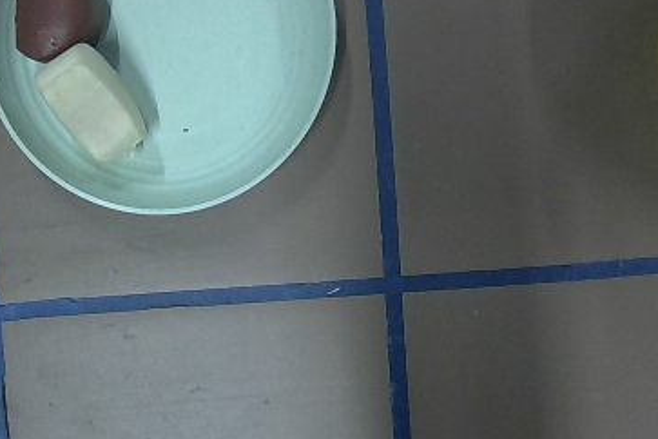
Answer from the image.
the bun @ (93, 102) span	6.4 cm
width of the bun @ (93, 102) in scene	4.0 cm
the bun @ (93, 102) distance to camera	45.2 cm
